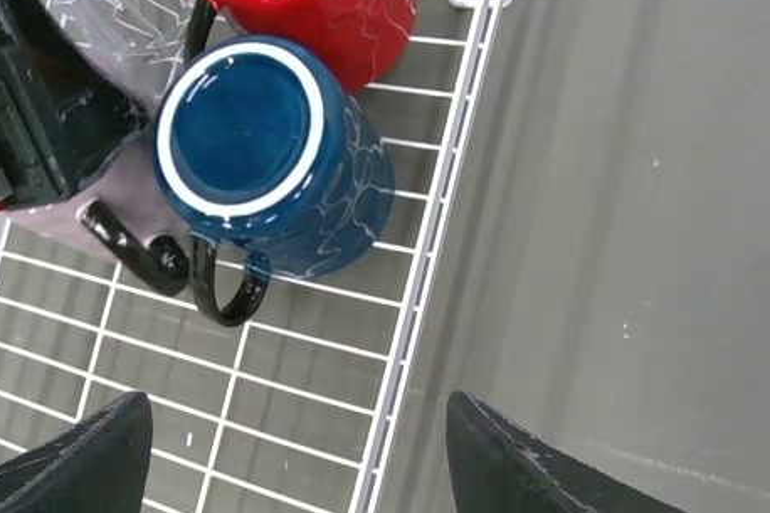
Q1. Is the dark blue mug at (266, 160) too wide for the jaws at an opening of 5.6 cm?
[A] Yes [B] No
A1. [A]

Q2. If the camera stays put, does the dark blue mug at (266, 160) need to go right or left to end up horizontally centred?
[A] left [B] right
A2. [B]

